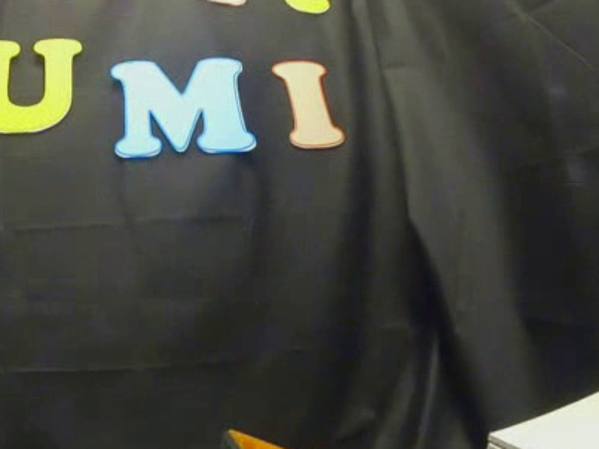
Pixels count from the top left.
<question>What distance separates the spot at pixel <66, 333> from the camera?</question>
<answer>3.4 feet</answer>
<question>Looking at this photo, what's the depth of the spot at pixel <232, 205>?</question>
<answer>4.3 feet</answer>
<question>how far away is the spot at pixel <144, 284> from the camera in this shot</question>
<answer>3.8 feet</answer>
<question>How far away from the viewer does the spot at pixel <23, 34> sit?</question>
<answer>3.9 feet</answer>
